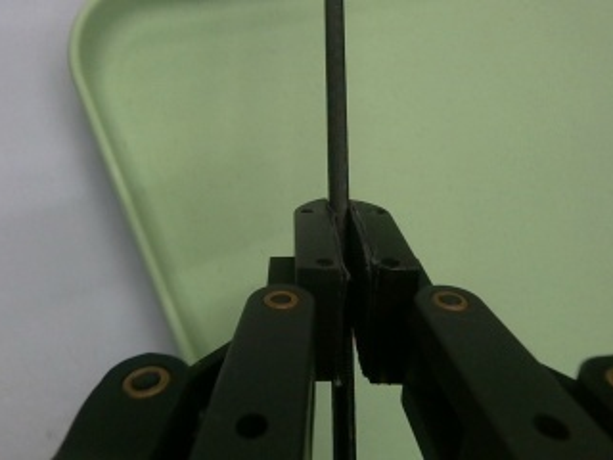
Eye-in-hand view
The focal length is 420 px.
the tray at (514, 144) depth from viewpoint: 20.0cm.
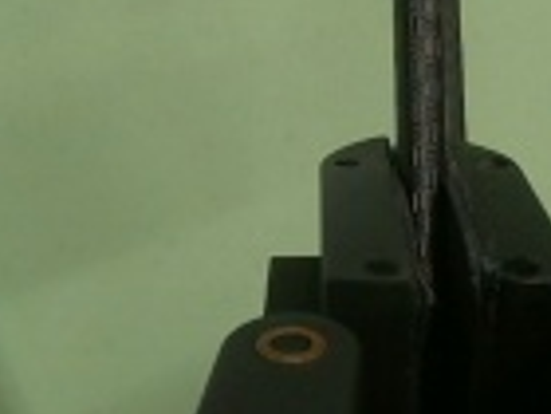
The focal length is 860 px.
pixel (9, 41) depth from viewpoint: 14.7cm.
